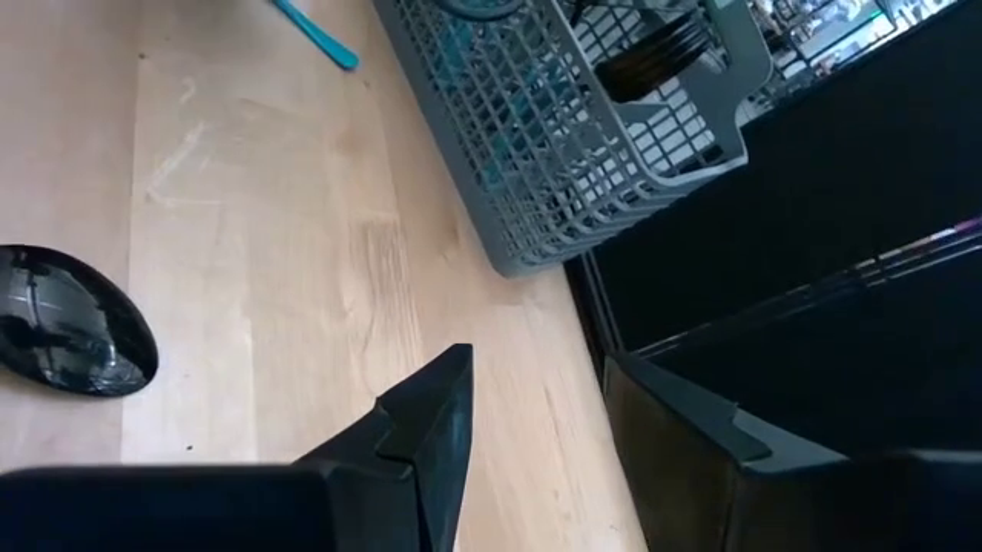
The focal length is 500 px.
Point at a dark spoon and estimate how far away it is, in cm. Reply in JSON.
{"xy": [77, 338], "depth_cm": 17.1}
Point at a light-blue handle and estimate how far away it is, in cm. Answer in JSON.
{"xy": [342, 55], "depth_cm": 34.1}
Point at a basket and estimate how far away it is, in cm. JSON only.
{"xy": [571, 161], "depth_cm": 30.6}
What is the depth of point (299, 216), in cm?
26.7
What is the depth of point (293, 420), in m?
0.221
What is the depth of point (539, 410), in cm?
32.9
